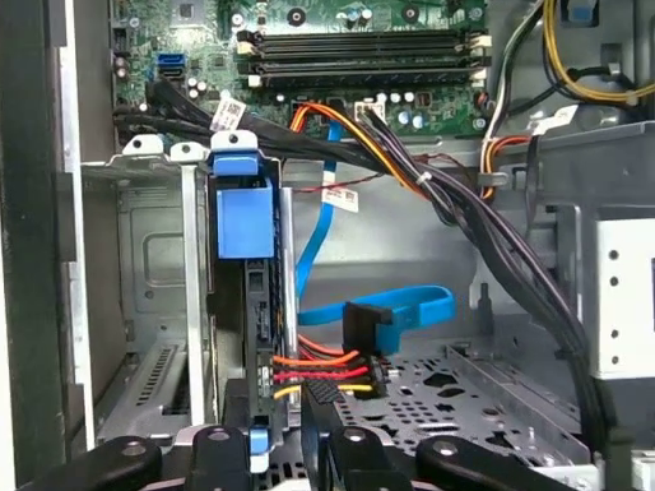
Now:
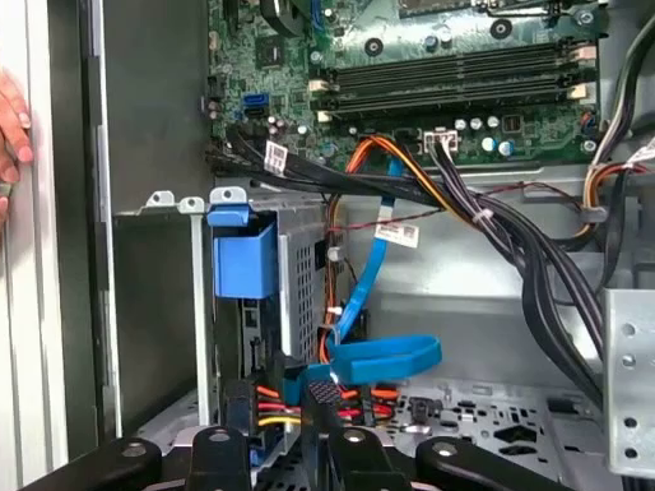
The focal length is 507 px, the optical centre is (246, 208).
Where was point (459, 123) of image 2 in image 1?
[380, 95]
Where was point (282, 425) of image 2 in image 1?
[288, 396]
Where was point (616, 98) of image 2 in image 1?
[499, 84]
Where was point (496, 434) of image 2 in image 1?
[425, 383]
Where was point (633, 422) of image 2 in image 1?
[617, 333]
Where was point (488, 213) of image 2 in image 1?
[428, 176]
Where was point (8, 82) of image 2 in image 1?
out of view
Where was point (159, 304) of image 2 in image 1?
hidden
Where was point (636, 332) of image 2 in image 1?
[619, 257]
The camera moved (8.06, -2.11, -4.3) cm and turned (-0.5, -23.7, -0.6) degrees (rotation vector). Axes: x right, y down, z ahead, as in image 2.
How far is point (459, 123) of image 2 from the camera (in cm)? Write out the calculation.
Same point in image 1: (380, 95)
Lens distortion: small
With the camera's turn undone = (380, 95) rotated by (0.5, 23.7, 0.6) degrees = (652, 66)
Disparity in x = 652 - 459 = 193 px
Pixels from centre = 652 - 246 = 406 px
Depth = (focal length * move right - pixels from centre * move ahead) / disparity = (507 * 8.06 - 406 * (-4.3)) / 193 = (4086.42 - (-1745.8)) / 193 = 5832.22 / 193 = 30.2 cm
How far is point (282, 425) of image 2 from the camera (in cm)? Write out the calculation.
Same point in image 1: (288, 396)
Lens distortion: small
With the camera's turn undone = (288, 396) rotated by (0.5, 23.7, 0.6) degrees = (518, 417)
Disparity in x = 518 - 282 = 236 px
Pixels from centre = 518 - 246 = 272 px
Depth = (focal length * move right - pixels from centre * move ahead) / disparity = (507 * 8.06 - 272 * (-4.3)) / 236 = (4086.42 - (-1169.6)) / 236 = 5256.02 / 236 = 22.3 cm
